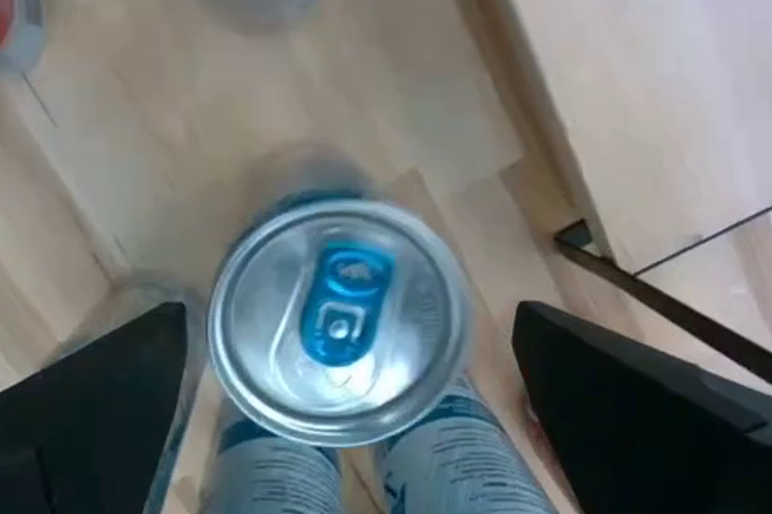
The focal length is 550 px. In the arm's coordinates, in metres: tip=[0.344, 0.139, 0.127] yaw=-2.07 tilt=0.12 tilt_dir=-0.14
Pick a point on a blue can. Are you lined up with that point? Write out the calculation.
Blue can: pixel (337, 323)
Spot straight below the gripper: (363, 329)
Error right in the image ≈ -0.005 m
Error up in the image ≈ 0.003 m
Image right, in the arm's axes = (cos(yaw), sin(yaw)) = (cos(-2.07), sin(-2.07)) = (-0.479, -0.878)
Image up, in the arm's axes = (-sin(yaw), cos(yaw)) = (0.878, -0.479)
Move = error right * image right + error up * image up = -0.005 * (-0.479, -0.878) + 0.003 * (0.878, -0.479) = (0.005, 0.003) m
New position = tip + move = (0.344, 0.139) + (0.005, 0.003) = (0.349, 0.142) m
Distance to move = sqrt(0.005^2 + 0.003^2) = 0.006 m
Lined up (within 0.02 m)? 0.006 < 0.02, so yes
